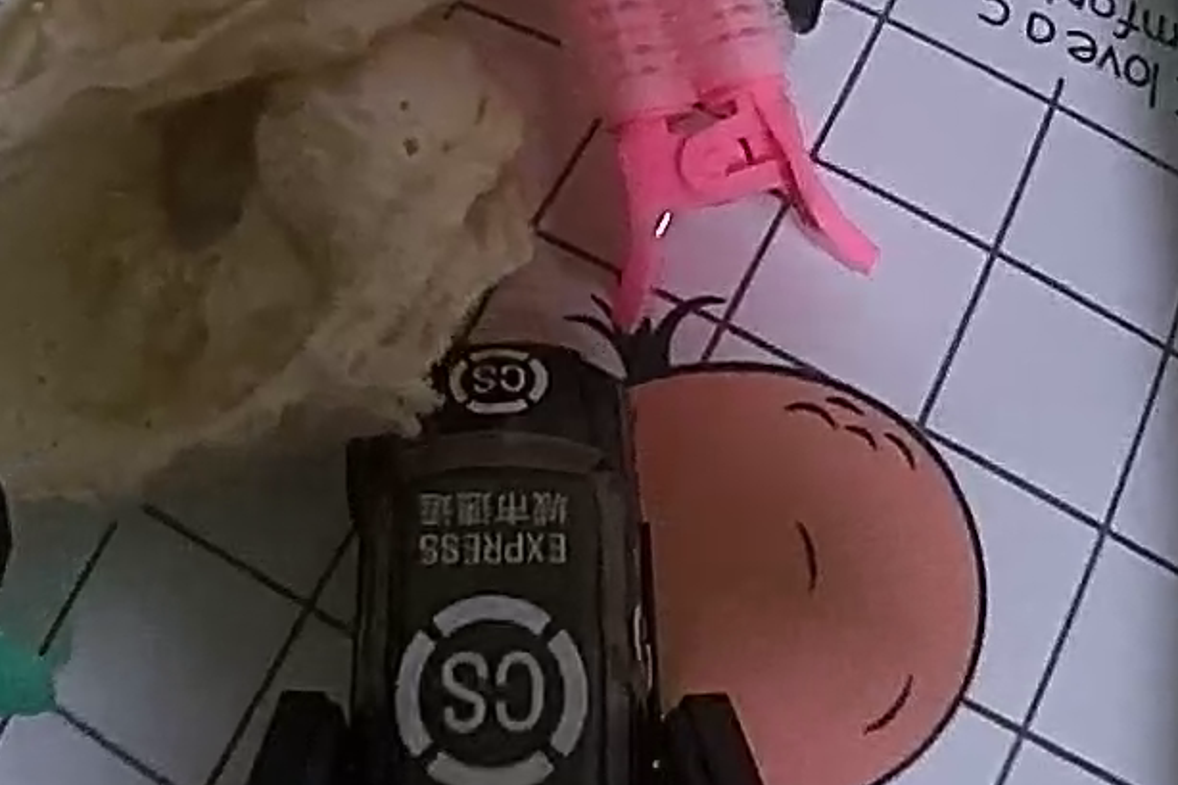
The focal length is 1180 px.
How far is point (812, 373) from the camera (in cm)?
15.0
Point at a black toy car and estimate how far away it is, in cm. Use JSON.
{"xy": [505, 705], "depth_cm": 10.5}
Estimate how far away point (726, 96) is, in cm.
13.0
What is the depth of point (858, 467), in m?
0.146
